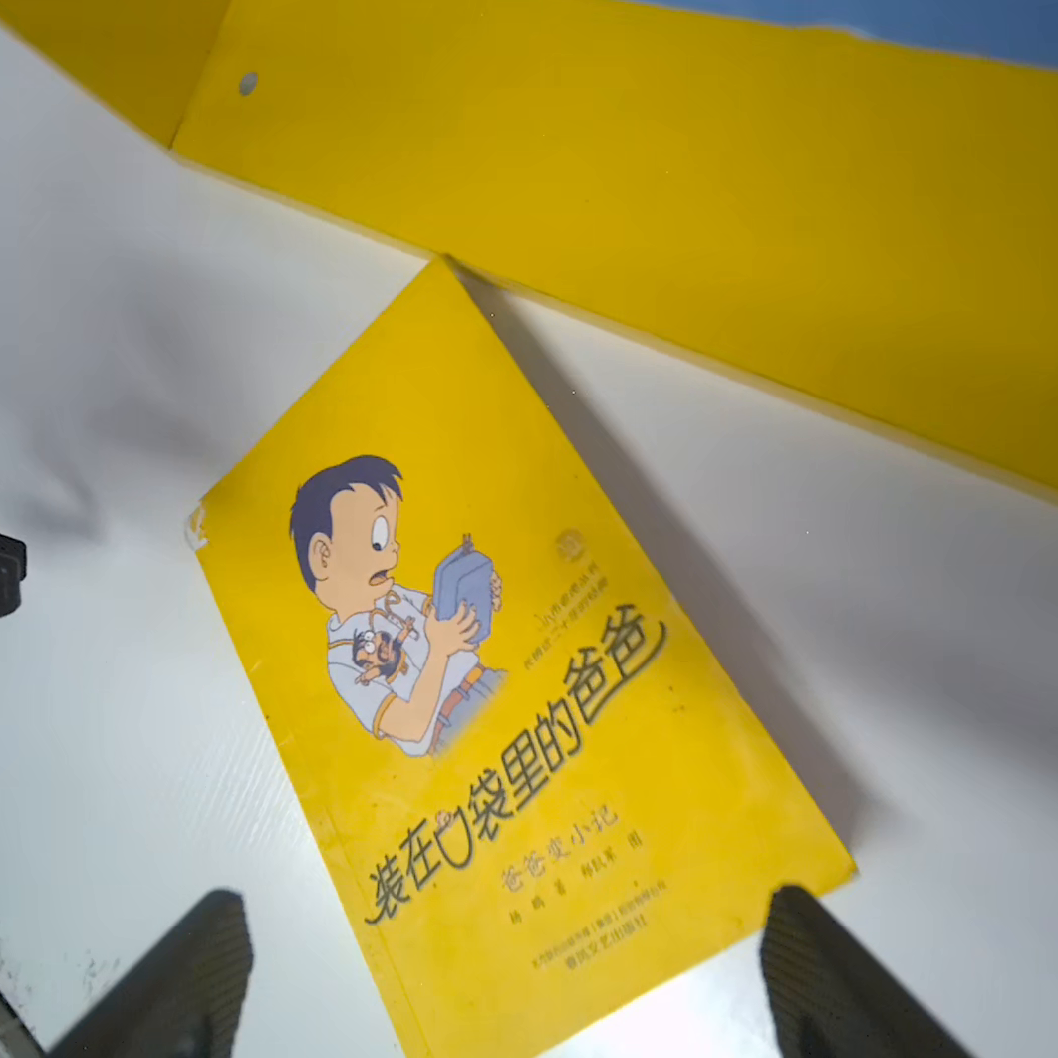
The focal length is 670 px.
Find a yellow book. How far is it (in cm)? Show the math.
Location: (560, 809)
Opposite edges: (304, 396), (644, 991)
Span in the image = √((644 − 304)² + (991 − 396)²) = 685 px
Actual span ≈ 21.2 cm
Distance = focal length × actual span / span in the image = 670 × 21.2 / 685 = 20.7 cm
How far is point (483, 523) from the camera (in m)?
0.22
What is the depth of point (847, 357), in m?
0.18
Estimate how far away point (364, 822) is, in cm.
22.2
